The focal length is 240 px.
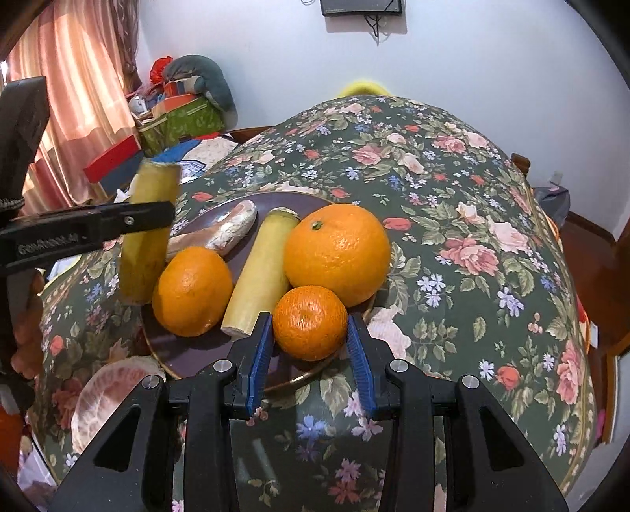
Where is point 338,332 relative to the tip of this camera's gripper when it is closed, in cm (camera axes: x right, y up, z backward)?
(1.3, 0.3, 2.0)

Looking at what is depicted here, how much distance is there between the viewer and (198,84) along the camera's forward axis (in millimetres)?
1111

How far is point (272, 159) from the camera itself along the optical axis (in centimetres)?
37.9

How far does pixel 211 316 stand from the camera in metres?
0.138

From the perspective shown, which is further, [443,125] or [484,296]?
[443,125]

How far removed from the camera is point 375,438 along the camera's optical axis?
0.101 meters

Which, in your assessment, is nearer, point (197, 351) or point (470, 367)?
point (470, 367)

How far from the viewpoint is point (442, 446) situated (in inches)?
3.55

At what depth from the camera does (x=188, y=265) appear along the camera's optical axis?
138mm

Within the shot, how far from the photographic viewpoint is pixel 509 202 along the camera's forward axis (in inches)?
9.76

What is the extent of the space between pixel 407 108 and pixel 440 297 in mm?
452

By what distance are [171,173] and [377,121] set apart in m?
0.389

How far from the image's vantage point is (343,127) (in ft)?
1.255

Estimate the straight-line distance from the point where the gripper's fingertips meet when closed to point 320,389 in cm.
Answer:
3.7

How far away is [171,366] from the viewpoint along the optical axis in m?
0.133

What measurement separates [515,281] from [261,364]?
0.209m

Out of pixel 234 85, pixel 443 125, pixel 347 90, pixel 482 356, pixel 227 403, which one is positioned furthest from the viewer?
pixel 234 85

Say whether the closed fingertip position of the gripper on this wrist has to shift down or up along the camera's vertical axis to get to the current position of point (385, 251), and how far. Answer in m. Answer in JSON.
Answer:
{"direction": "up", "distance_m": 0.042}

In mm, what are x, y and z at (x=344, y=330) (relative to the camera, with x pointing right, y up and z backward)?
(17, -33, -113)

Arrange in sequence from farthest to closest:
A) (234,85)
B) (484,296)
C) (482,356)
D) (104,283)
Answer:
(234,85) → (104,283) → (484,296) → (482,356)

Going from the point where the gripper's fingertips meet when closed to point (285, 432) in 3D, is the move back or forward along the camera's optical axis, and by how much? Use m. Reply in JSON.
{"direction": "back", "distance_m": 0.019}

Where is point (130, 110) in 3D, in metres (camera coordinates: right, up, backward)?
(-1.256, 1.068, -1.127)

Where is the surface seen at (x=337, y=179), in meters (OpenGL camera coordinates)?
(0.037, 0.104, -0.295)

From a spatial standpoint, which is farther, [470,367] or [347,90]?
[347,90]

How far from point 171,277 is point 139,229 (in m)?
0.036

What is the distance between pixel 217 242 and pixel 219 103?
1562 millimetres

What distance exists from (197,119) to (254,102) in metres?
0.382
